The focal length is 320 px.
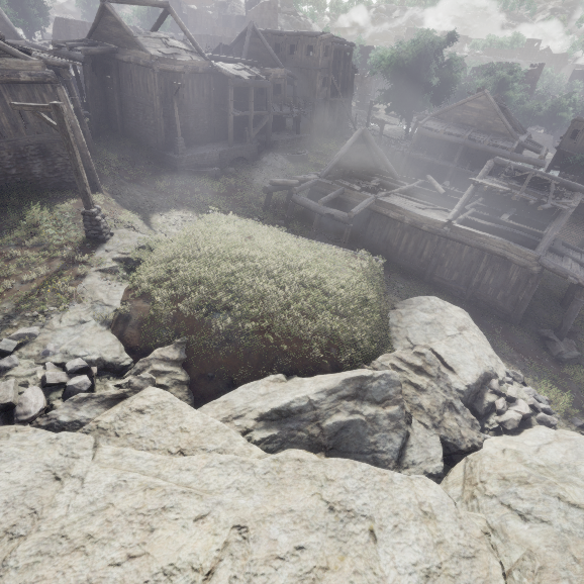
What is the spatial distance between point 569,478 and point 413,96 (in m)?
46.6

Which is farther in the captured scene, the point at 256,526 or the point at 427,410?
the point at 427,410

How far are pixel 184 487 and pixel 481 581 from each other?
4895 mm

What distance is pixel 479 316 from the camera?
667 inches

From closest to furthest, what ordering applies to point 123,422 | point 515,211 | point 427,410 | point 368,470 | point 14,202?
point 368,470, point 123,422, point 427,410, point 14,202, point 515,211

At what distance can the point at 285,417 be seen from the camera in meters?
8.06

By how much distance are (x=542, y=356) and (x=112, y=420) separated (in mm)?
17741

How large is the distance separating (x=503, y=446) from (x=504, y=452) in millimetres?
4063

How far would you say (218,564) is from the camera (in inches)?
188

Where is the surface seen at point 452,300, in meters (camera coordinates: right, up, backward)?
(8.87, -0.45, -17.58)

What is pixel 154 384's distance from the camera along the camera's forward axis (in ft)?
28.4

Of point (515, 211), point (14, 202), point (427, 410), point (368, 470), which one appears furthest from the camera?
point (515, 211)

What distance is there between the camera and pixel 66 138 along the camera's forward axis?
1115 cm

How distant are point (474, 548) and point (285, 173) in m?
28.9

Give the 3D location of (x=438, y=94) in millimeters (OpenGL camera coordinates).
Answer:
(19041, 25724, -41236)

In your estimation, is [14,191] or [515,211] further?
[515,211]

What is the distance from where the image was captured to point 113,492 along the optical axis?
18.7 feet

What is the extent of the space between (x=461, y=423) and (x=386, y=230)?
12828mm

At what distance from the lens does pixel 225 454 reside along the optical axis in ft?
23.0

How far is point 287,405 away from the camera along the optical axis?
810cm

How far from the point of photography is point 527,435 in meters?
10.6

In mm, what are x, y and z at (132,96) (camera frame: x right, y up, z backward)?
(-12056, 14901, -24896)

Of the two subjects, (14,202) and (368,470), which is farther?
(14,202)
